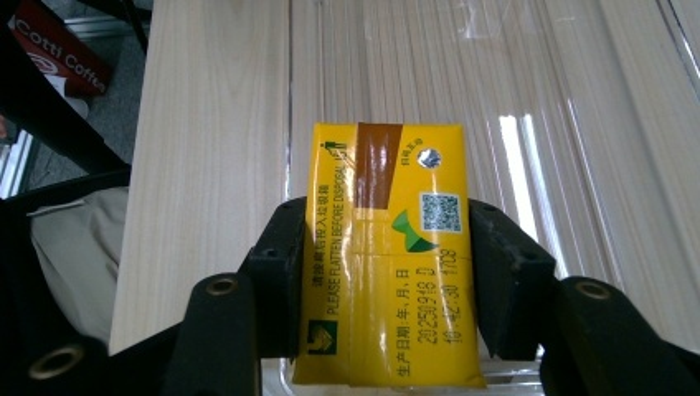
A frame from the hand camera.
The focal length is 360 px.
1. Which of these two is further from the camera: the spot at [441, 344], the spot at [487, 28]?
The spot at [487, 28].
2. If you measured straight from the spot at [344, 162] to the spot at [121, 197] with a ruler, what would you get (mm)?
332 mm.
3. Give the depth of the spot at [565, 76] relative to the camera. (Unit: mm)
219 mm.
4. Work out which of the spot at [121, 197] and the spot at [170, 207] is closer to the camera.
The spot at [170, 207].
5. Can you tell how far the spot at [344, 162] is from the camera (mm)?
86 mm.
6. Find the distance between the spot at [349, 236] and the camera. (Unit: mm)
78 mm.
